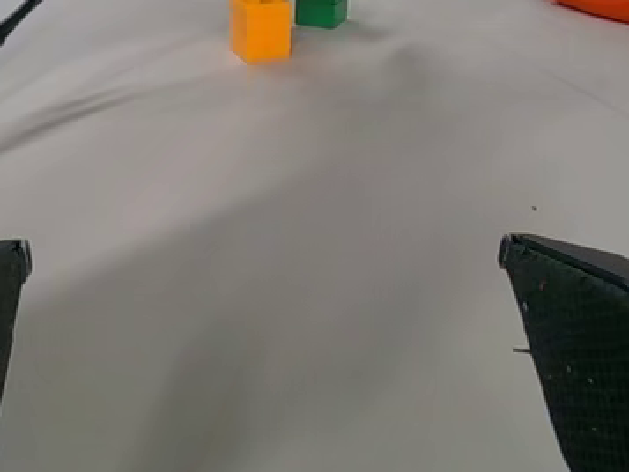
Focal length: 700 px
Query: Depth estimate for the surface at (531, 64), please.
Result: 46.8 centimetres
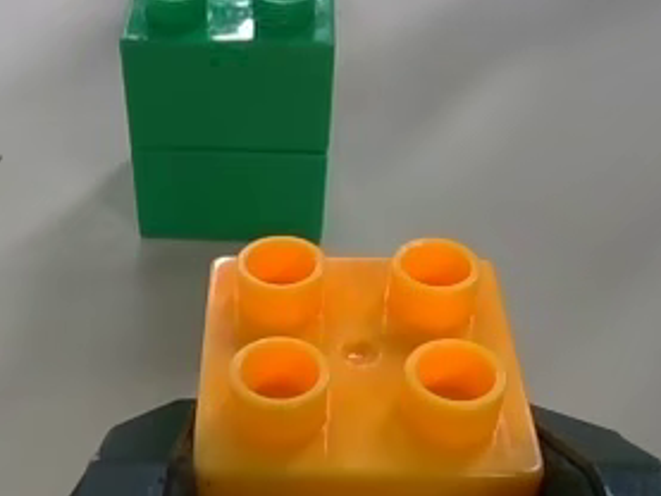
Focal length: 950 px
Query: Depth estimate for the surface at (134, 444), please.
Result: 8.3 centimetres
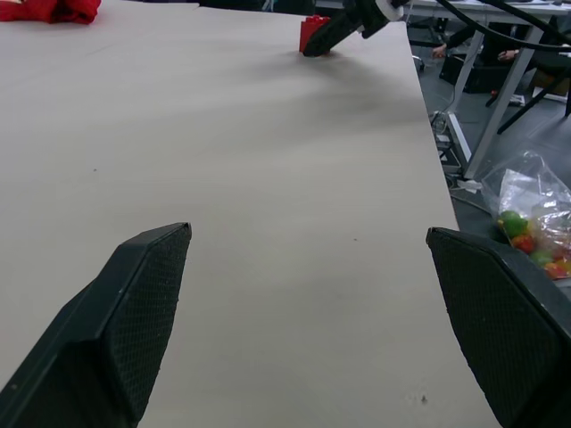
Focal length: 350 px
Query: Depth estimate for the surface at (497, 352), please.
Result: 7.0 centimetres
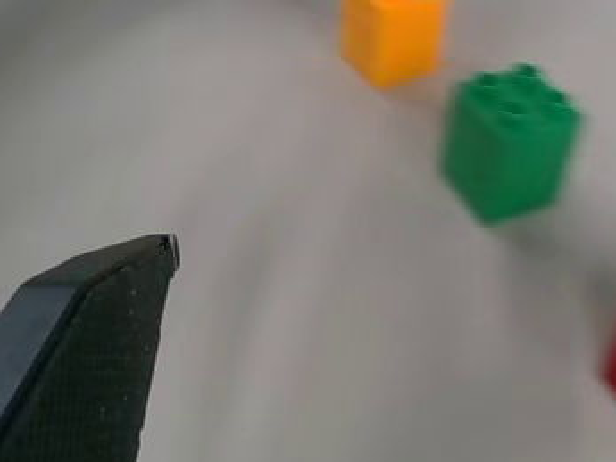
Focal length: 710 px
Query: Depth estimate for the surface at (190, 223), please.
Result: 23.4 centimetres
